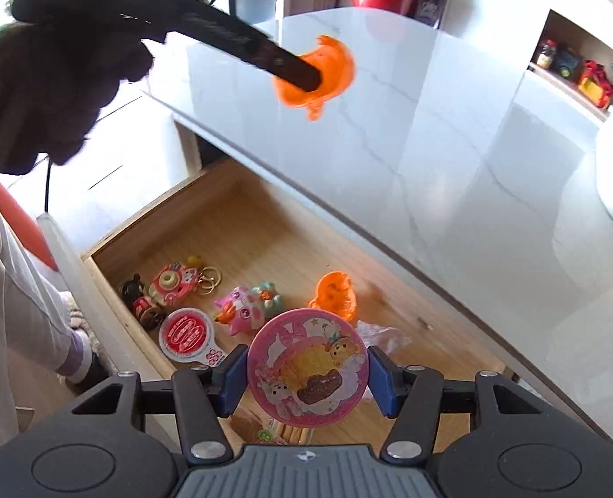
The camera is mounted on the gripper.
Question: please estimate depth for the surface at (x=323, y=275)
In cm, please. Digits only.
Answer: 38.7

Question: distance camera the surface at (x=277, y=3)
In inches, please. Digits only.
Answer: 46.2

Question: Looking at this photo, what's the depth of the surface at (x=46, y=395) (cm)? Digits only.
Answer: 49.4

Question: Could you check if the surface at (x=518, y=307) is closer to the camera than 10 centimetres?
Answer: No.

